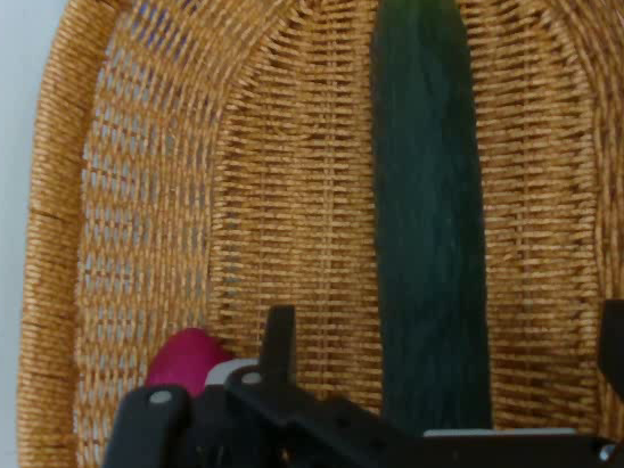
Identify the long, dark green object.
It looks like a cucumber.
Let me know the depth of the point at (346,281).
approximately 11.8 inches
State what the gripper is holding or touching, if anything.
Nothing clearly in its grip
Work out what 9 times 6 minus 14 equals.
40
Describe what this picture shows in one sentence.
A robot gripper is positioned over a woven wicker basket that holds a long dark green cucumber and a partly hidden magenta and white object.
